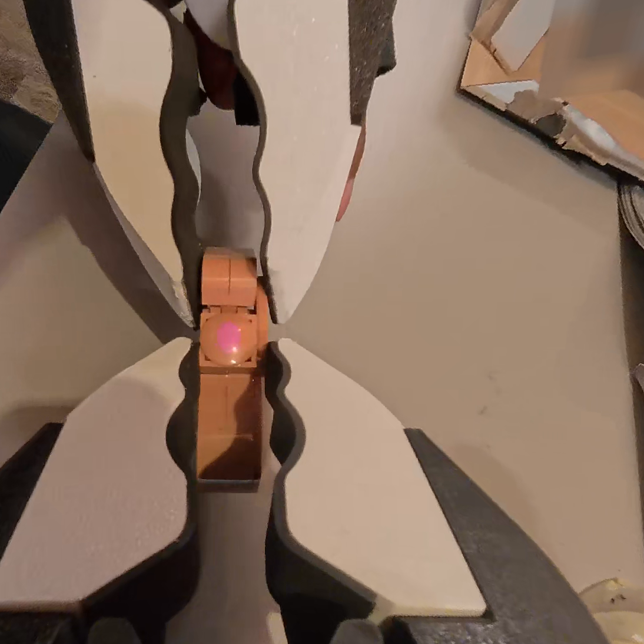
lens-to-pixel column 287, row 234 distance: 131 mm.
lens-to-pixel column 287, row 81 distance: 123 mm.
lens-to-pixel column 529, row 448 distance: 227 mm.
